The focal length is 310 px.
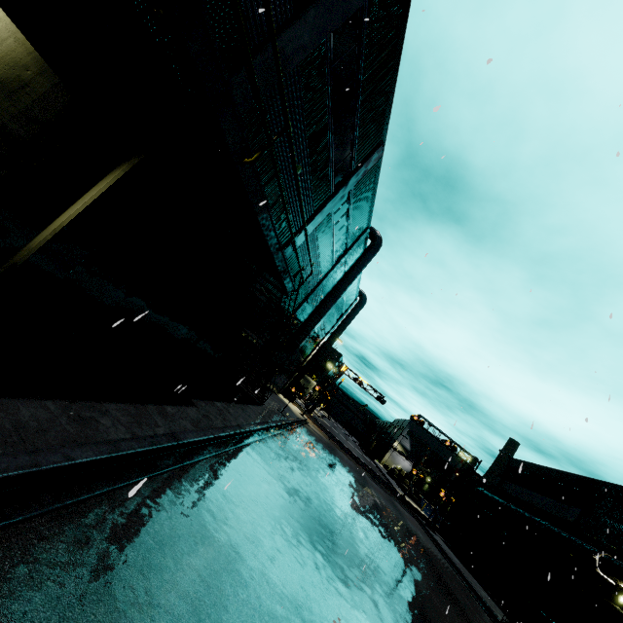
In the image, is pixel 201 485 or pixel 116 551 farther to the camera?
pixel 201 485

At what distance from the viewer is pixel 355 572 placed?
340 inches

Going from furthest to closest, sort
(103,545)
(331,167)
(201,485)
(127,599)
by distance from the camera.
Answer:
(331,167)
(201,485)
(103,545)
(127,599)

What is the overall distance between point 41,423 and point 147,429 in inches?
88.2

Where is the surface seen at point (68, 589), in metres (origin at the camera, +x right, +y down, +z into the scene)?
(-2.37, 2.72, 3.04)

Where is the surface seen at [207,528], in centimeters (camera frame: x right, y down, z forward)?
(-183, 382, 549)

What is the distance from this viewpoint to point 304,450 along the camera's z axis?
19156 millimetres

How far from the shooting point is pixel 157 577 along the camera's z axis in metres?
3.88

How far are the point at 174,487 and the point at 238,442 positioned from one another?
5041 mm

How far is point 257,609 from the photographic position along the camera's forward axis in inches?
184

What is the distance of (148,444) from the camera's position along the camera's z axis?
19.0 feet

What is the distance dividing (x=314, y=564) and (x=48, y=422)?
6.46 m

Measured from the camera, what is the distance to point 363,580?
857 centimetres

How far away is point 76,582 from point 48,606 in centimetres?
36

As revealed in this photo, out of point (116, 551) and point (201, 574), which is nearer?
point (116, 551)

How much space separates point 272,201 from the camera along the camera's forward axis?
11938 mm

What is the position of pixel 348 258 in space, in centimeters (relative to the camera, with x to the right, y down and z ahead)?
(296, -430, 2525)

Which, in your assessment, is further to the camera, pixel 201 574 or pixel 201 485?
pixel 201 485

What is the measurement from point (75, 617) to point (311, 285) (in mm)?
19969

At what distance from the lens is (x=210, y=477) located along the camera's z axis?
7.19m

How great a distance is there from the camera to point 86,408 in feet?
17.6

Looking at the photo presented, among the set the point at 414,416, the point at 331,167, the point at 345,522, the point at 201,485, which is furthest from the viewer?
the point at 414,416

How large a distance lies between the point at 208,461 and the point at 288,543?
267cm
